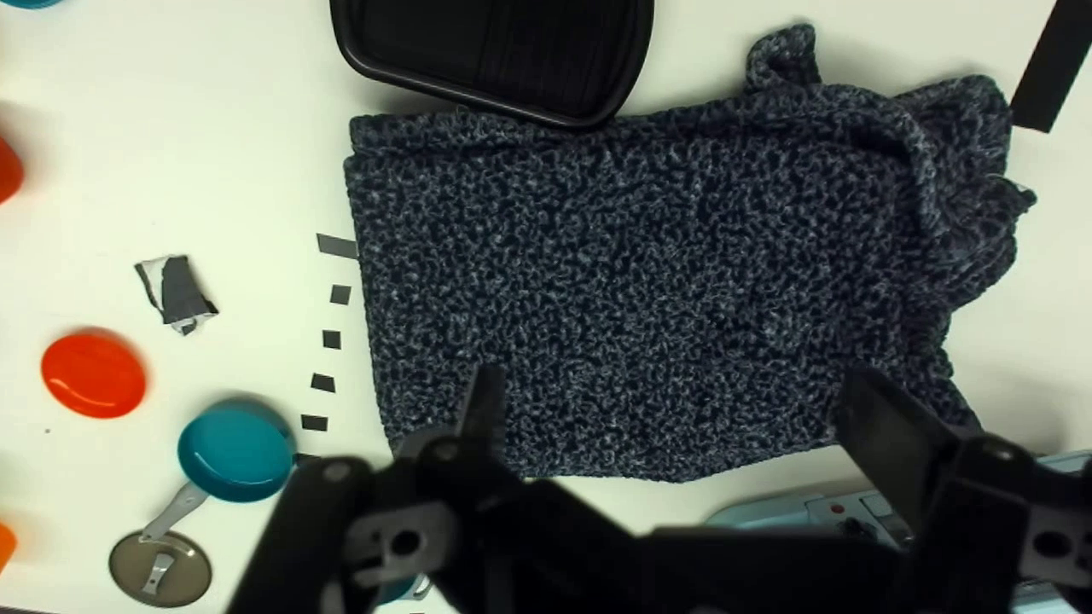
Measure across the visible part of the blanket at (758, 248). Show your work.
Physical size ≈ 57.8 cm
Edge pixels: (368, 330), (1031, 192)
Apparent size = √((1031 - 368)² + (330 - 192)²) = 677 px
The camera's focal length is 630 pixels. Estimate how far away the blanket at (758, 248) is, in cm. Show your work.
Distance = focal length × physical size / apparent size = 630 × 57.8 / 677 = 53.8 cm
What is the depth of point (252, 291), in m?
0.62
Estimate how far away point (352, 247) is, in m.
0.61
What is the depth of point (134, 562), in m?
0.74
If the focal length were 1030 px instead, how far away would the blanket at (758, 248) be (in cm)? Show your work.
Distance = focal length × physical size / apparent size = 1030 × 57.8 / 677 = 87.9 cm
